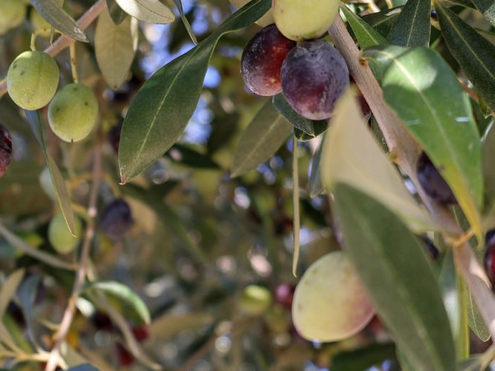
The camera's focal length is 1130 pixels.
- camera to the shaded leaf at [401, 285] distance pls
- around 20.6 cm
- Along the viewing direction, how far away is the unripe olive at [330, 300]?
- around 24.9 cm
- Checking: how far is point [377, 259] from my camera right now?
- around 20.3 cm
- Need depth of point [177, 95] from the camera.
- around 28.9 cm
